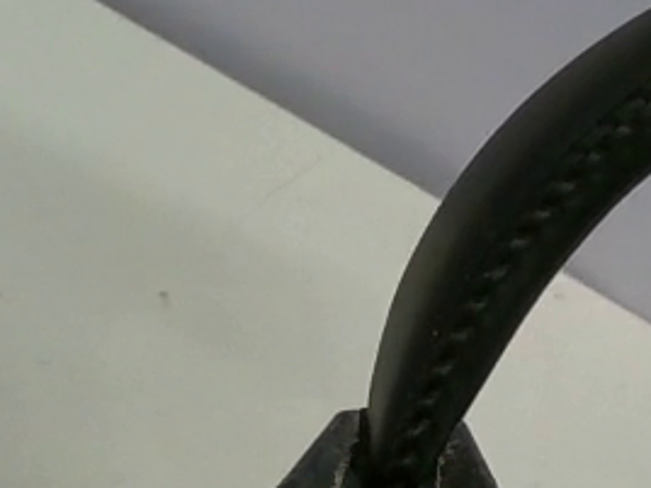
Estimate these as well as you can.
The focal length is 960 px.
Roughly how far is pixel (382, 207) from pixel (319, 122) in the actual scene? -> 72 mm
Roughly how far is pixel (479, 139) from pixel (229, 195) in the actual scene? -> 172 mm
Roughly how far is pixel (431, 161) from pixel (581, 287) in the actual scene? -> 158 mm
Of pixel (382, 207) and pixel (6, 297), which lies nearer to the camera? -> pixel (6, 297)
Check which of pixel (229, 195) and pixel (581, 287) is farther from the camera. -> pixel (581, 287)
